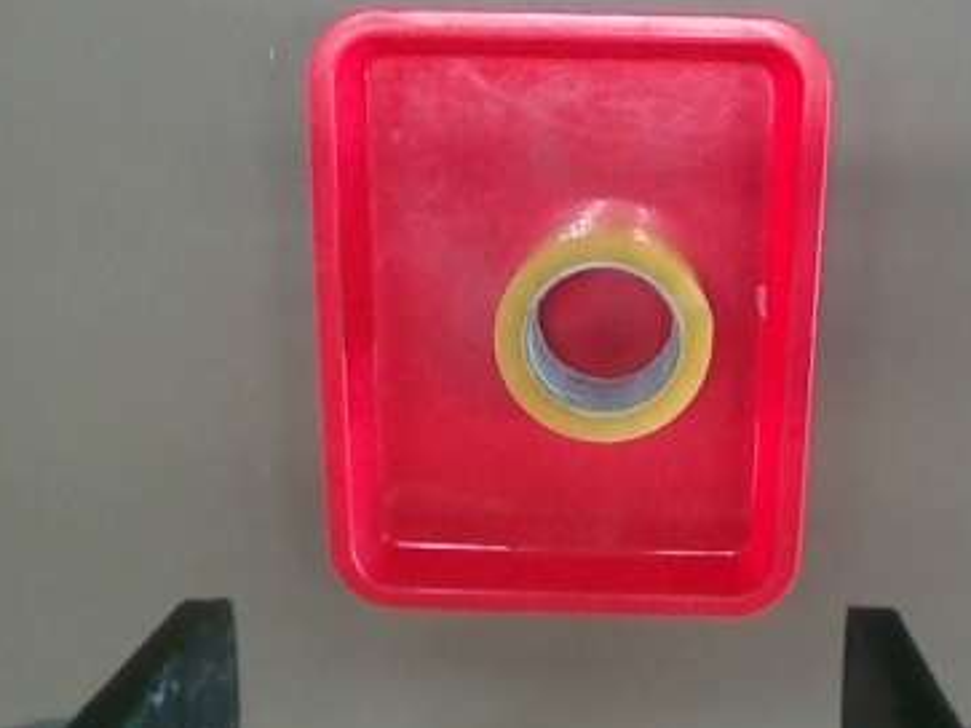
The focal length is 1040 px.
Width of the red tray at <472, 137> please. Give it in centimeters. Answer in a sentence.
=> From the image, the width of the red tray at <472, 137> is estimated at 26.6 cm.
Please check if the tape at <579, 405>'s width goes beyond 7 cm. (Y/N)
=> Y
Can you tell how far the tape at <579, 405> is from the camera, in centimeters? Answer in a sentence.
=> The tape at <579, 405> appears at a camera distance of 54.8 cm.
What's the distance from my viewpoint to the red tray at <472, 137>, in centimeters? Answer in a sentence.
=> The range from the camera to the red tray at <472, 137> is 56.1 cm.
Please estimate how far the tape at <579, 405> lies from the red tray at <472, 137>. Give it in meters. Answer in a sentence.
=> The 3D distance between the tape at <579, 405> and the red tray at <472, 137> comes to 0.155 m.
